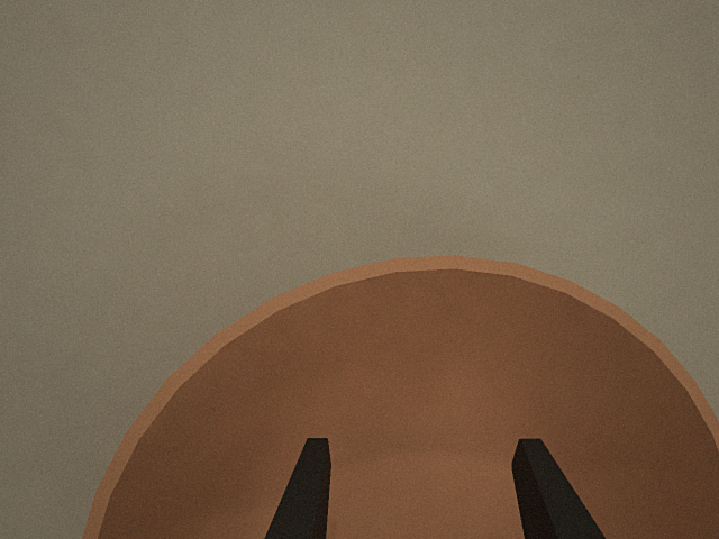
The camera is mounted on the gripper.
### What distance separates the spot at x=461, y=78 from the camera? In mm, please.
about 140 mm

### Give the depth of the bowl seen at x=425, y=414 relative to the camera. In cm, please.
about 14.2 cm

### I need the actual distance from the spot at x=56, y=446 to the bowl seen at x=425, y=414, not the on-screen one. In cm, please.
about 11.3 cm

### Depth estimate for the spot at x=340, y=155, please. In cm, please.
about 13.9 cm

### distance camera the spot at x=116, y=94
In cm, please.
about 13.4 cm

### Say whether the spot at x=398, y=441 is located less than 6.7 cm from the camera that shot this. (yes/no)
no

